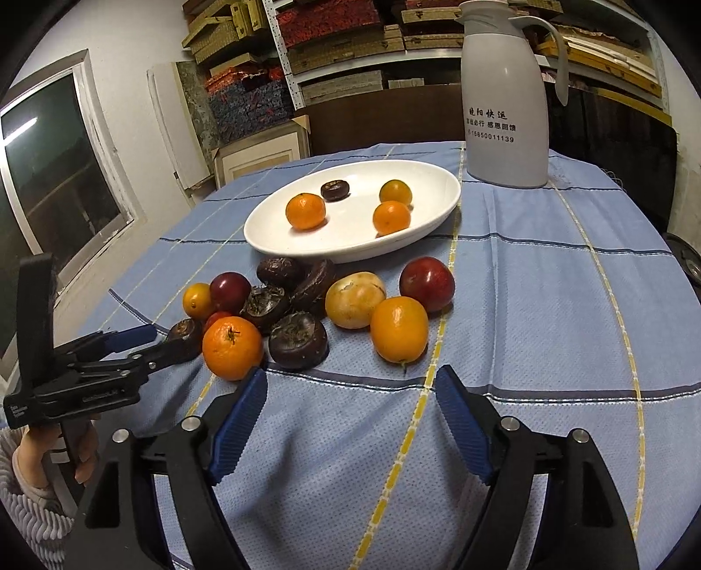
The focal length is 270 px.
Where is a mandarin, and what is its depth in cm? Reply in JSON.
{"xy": [232, 348], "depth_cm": 16.1}
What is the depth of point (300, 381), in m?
0.170
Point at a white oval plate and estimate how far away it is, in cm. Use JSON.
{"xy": [271, 236], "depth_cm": 30.6}
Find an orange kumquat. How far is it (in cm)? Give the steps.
Position in the image: (398, 329)
Endpoints: (399, 296), (399, 364)
Span in pixels = 364 - 296 = 68 px
True span ≈ 4.0 cm
Depth = focal length · true span / span in pixels = 270 · 4.0 / 68 = 15.9 cm
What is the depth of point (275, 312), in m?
0.198
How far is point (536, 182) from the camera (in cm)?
29.9
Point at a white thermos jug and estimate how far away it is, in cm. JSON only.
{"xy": [506, 101], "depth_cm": 23.7}
